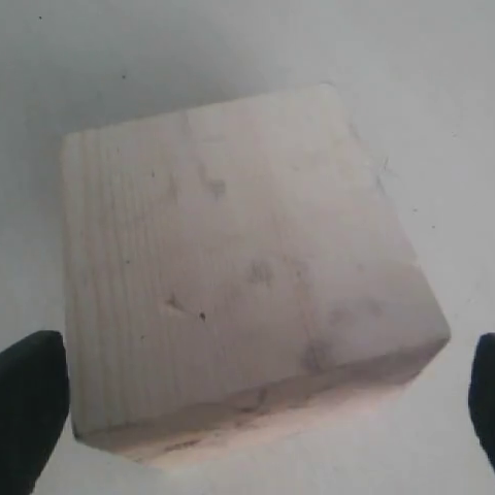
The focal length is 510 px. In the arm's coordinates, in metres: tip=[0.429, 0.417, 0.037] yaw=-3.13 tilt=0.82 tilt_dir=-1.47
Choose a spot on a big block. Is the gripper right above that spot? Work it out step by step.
Big block: at (240, 259)
Going straight down, the gripper lands at: (266, 362)
Offset right in the picture ≈ -0.005 m
Offset up in the picture ≈ 0.021 m
Picture right, in the arm's axes = (cos(yaw), sin(yaw)) = (cos(-3.13), sin(-3.13)) = (-1.000, -0.012)
Picture up, in the arm's axes = (-sin(yaw), cos(yaw)) = (0.012, -1.000)
Move = offset right × picture right + offset up × picture up = -0.005 × (-1.000, -0.012) + 0.021 × (0.012, -1.000) = (0.005, -0.021) m
Goal = tip + move = (0.429, 0.417) + (0.005, -0.021) = (0.434, 0.396) m
Distance to move = √(0.005² + (-0.021)²) = 0.022 m
Lined up (within 0.02 m)? 0.022 ≥ 0.02, so no
